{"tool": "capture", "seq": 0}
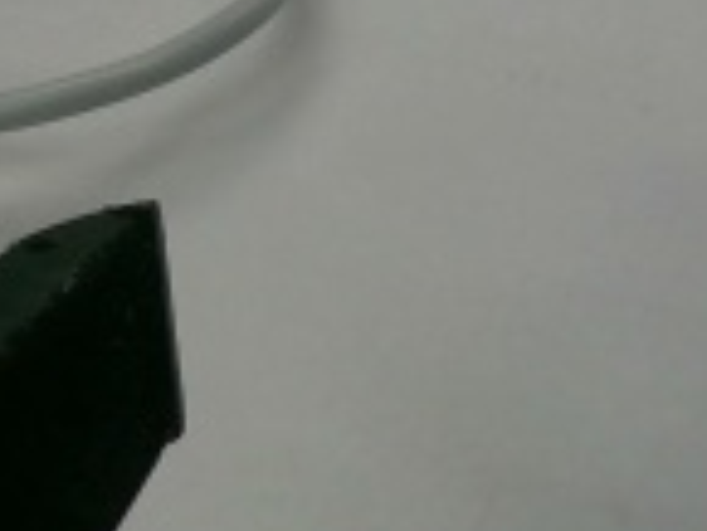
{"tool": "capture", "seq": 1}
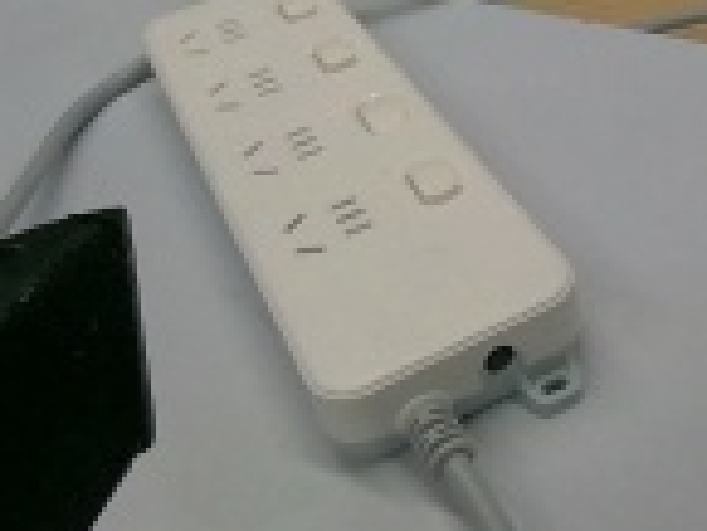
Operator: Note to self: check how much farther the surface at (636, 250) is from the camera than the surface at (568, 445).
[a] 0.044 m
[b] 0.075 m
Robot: a
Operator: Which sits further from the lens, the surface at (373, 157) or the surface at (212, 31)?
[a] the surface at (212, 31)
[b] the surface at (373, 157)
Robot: a
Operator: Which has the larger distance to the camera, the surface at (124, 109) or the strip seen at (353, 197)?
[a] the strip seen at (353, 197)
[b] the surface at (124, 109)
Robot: b
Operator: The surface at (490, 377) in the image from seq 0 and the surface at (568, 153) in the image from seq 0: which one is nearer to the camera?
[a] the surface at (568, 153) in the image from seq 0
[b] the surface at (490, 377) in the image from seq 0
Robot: b
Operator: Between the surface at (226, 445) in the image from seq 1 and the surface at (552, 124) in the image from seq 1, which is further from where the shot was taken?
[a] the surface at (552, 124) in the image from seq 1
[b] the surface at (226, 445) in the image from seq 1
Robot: a
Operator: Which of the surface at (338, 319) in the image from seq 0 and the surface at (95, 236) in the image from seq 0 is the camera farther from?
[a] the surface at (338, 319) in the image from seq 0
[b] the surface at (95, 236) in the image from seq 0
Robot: a
